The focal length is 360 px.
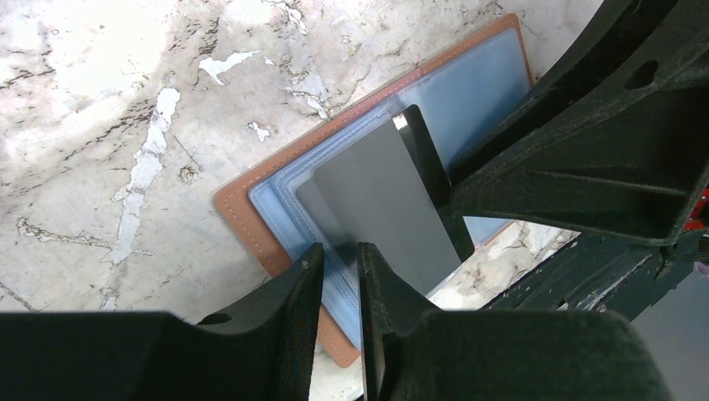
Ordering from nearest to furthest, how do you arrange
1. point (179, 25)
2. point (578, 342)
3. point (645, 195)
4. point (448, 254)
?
point (578, 342), point (179, 25), point (645, 195), point (448, 254)

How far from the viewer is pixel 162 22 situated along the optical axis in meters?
0.114

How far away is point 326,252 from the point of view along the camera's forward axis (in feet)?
0.498

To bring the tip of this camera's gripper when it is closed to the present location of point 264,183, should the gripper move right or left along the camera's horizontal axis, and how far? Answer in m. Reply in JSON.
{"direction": "left", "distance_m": 0.028}

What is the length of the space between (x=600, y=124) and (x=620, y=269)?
21.7 cm

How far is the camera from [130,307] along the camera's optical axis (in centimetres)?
13.2

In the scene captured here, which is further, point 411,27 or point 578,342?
point 411,27

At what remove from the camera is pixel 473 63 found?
167mm

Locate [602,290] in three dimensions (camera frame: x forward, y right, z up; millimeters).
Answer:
(278, 189, -66)

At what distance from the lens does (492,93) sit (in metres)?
0.174

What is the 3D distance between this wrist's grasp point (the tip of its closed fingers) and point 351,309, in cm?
3.3

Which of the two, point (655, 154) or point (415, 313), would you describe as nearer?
point (415, 313)

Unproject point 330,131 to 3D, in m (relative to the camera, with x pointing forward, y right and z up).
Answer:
(0.146, -0.011, 0.030)

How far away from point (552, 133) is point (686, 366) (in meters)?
0.430

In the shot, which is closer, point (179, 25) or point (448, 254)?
point (179, 25)

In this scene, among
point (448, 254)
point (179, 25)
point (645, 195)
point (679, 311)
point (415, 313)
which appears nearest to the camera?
point (415, 313)

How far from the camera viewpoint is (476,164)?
168 mm

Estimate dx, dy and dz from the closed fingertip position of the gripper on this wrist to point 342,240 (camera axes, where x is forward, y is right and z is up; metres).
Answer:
(0.004, 0.001, 0.004)

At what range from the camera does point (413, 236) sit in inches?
6.65

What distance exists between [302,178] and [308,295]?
5.2 centimetres

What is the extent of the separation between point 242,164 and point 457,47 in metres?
0.109

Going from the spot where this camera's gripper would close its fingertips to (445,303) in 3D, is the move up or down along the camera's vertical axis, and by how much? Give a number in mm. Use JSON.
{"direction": "down", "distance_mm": 38}

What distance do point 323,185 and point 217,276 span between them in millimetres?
56

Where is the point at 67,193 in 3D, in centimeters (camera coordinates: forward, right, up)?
(11.4, -9.3, 0.4)

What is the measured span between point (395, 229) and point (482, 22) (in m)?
0.104

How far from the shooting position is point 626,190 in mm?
137

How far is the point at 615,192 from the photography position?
0.454ft
